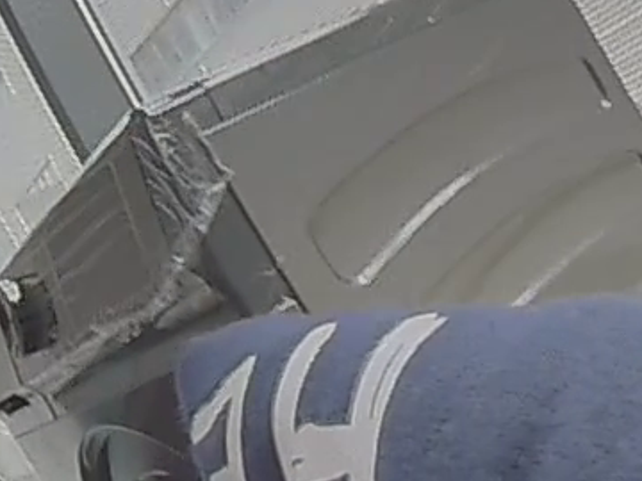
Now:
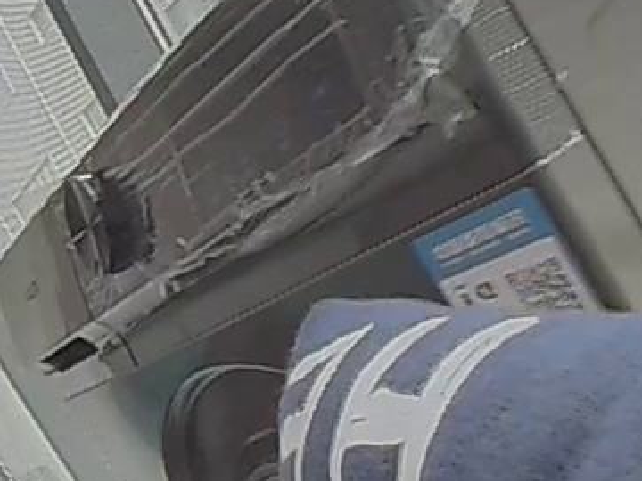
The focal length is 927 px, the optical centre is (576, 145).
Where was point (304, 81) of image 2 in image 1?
[122, 255]
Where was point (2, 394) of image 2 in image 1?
out of view
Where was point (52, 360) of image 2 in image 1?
out of view
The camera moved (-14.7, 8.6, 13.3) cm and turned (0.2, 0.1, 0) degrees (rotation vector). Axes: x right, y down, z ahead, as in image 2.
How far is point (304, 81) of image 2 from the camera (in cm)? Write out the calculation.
Same point in image 1: (122, 255)
Lens distortion: too large to triangulate
Depth ≈ 34.3 cm
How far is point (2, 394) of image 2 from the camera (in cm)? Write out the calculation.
Same point in image 1: out of view, so can't triangulate
Depth ≈ 290.8 cm
